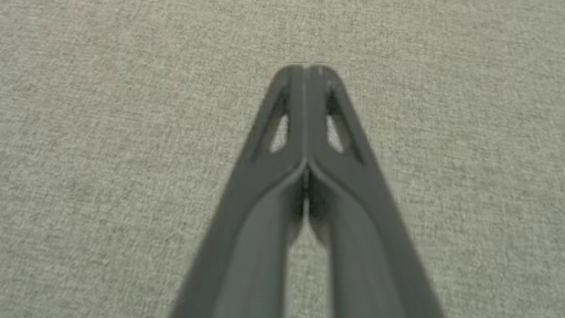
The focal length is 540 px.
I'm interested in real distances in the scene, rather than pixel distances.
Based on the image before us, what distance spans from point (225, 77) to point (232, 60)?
0.011m

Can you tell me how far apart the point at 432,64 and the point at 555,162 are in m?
0.063

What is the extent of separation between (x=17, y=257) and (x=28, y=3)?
0.126 m

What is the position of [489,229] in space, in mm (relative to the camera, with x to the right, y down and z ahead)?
(71, 23, 190)

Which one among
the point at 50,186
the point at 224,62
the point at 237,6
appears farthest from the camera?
the point at 237,6

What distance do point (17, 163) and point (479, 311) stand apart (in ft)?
0.522

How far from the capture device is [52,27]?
23.0cm

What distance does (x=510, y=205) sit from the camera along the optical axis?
7.70 inches

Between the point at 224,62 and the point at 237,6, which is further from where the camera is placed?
the point at 237,6

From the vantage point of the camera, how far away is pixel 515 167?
0.672ft

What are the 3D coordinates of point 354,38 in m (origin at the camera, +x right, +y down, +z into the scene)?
(0.033, -0.055, 0.239)

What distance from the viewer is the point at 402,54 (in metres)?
0.235

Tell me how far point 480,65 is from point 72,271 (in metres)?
0.180

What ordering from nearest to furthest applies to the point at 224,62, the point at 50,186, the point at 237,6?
the point at 50,186
the point at 224,62
the point at 237,6

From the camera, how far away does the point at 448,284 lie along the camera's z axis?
0.179 metres

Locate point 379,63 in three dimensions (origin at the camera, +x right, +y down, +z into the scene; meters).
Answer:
(0.042, -0.041, 0.230)

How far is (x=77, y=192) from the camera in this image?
18.5cm

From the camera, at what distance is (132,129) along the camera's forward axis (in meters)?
0.200

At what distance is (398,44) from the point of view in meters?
0.239

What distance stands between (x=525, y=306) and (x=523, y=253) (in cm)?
1.8

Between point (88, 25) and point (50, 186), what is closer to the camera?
point (50, 186)

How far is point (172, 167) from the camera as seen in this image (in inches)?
7.61

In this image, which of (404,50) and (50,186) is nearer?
(50,186)
